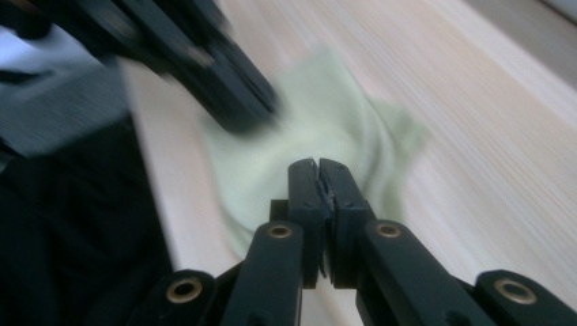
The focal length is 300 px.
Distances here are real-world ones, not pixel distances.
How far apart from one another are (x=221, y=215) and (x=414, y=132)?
0.332 ft

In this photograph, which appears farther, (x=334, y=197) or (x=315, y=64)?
(x=315, y=64)

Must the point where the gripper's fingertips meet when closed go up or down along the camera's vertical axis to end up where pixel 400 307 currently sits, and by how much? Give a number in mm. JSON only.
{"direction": "down", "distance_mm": 18}

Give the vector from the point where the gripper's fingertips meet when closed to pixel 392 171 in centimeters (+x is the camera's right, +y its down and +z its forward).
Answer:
(4.0, -0.2, 2.5)

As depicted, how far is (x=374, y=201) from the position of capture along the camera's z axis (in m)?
0.133

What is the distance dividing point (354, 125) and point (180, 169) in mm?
91

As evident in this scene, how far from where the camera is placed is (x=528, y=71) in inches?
5.96

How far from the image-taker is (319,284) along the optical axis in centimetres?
12.0

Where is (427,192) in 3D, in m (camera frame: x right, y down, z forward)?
(0.062, 0.013, 0.131)

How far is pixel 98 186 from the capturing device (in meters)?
0.232

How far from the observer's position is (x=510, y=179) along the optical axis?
129 mm

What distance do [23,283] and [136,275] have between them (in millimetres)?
66

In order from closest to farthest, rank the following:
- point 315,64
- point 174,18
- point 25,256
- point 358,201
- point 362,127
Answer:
point 358,201
point 174,18
point 362,127
point 315,64
point 25,256

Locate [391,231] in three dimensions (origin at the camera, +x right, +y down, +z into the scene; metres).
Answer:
(0.023, 0.016, 0.067)

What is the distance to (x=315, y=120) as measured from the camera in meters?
0.154

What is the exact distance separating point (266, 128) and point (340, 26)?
8.3 cm

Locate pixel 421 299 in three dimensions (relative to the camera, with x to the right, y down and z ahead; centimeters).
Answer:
(2.2, 2.2, 4.7)

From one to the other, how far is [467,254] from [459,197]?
24 millimetres

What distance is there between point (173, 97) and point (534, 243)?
18.7cm

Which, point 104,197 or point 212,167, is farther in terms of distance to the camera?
point 104,197

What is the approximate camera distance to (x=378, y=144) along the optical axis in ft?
0.472

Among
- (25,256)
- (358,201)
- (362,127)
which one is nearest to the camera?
(358,201)

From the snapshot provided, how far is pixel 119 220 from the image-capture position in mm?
222

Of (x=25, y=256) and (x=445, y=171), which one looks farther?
(x=25, y=256)

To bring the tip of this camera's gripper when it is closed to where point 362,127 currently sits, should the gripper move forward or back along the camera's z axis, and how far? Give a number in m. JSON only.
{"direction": "forward", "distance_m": 0.037}

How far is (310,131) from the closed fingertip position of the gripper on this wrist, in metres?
0.046

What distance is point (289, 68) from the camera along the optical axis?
17.1cm
